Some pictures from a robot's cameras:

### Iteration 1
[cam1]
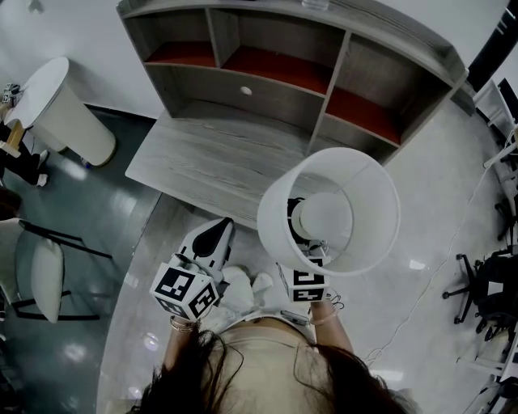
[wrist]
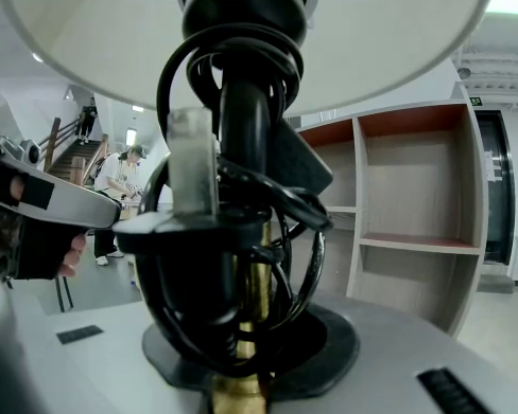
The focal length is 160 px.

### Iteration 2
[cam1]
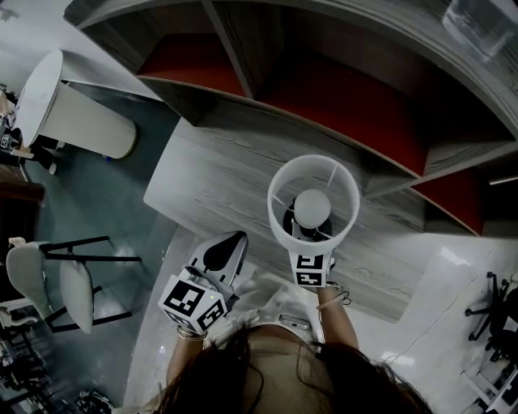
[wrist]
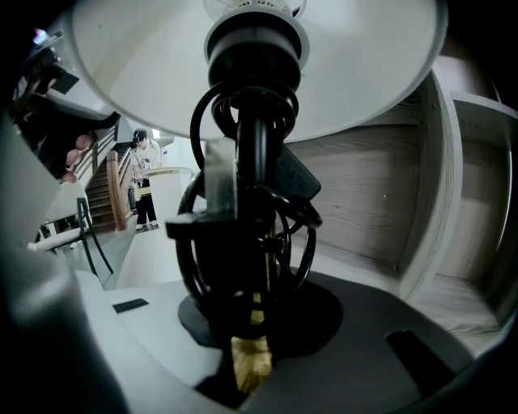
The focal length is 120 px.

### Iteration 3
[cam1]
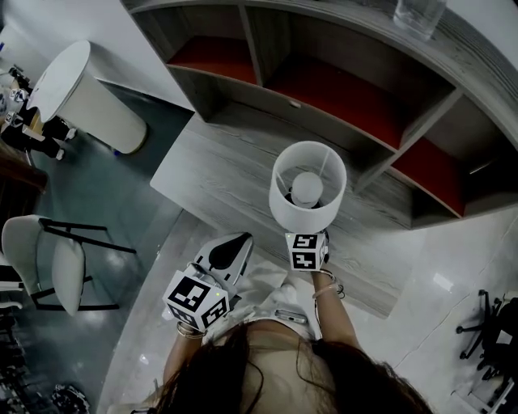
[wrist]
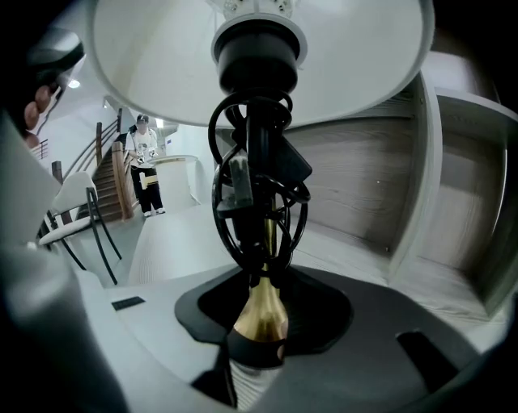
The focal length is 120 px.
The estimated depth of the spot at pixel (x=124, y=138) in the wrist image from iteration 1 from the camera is 3174 mm.
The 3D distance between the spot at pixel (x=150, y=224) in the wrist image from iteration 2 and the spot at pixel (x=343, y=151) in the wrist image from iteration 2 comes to 2377 mm.
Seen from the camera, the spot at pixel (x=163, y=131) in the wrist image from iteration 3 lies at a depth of 2985 mm.
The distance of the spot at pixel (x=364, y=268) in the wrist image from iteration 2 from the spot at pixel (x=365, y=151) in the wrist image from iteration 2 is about 233 mm.
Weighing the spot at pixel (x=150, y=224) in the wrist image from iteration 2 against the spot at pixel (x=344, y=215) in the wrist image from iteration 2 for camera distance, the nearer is the spot at pixel (x=344, y=215) in the wrist image from iteration 2.
